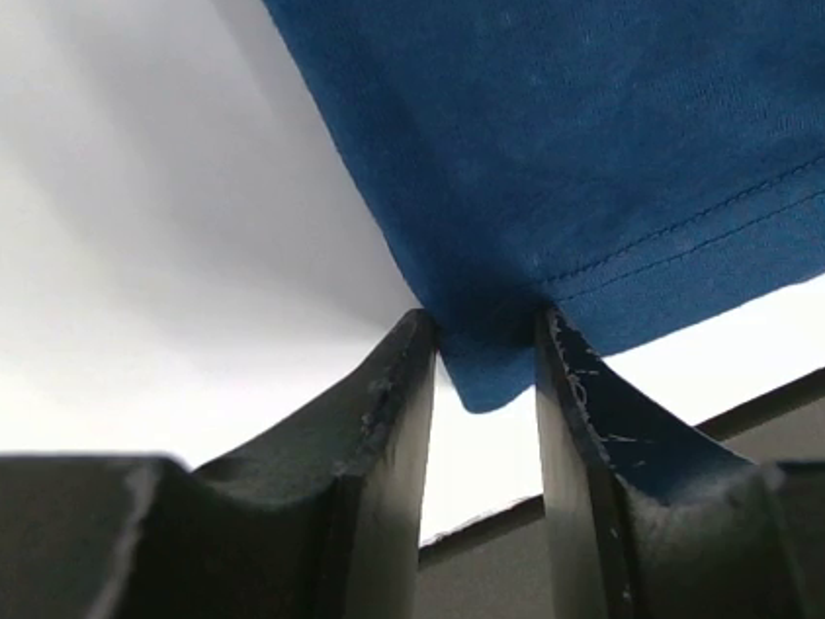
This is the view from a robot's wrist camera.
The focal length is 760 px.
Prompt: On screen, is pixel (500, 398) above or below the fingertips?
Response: below

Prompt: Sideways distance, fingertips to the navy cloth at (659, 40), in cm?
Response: 3.1 centimeters to the right

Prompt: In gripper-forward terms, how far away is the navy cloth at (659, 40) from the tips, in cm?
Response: ~2.0 centimeters

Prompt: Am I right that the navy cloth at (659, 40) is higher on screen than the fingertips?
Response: yes

